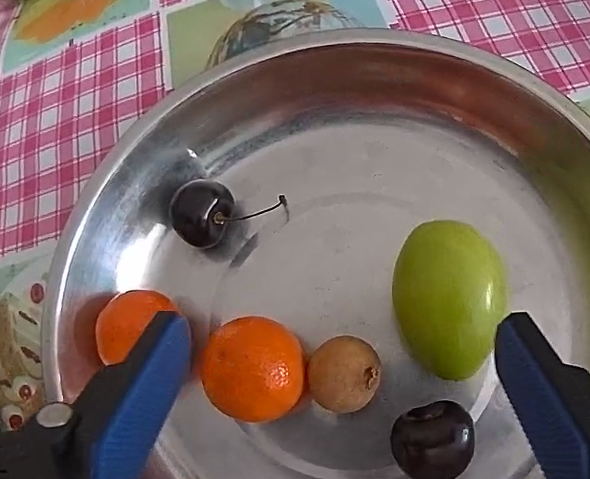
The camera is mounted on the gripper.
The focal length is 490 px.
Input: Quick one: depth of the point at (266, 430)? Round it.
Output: 18 cm from the camera.
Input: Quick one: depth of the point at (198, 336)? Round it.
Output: 19 cm from the camera.
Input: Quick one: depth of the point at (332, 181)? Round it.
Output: 20 cm from the camera.
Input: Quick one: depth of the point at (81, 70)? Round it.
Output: 25 cm from the camera.
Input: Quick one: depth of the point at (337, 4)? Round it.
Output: 23 cm from the camera.
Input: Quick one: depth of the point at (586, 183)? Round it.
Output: 16 cm from the camera.
